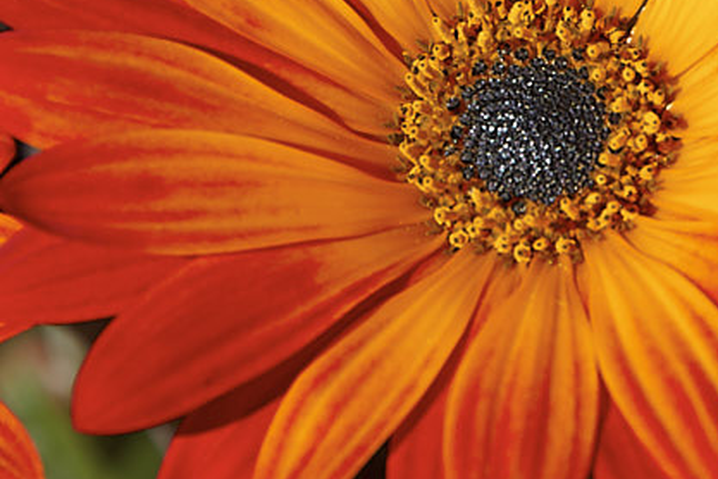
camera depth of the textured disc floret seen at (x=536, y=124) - 15.5 centimetres
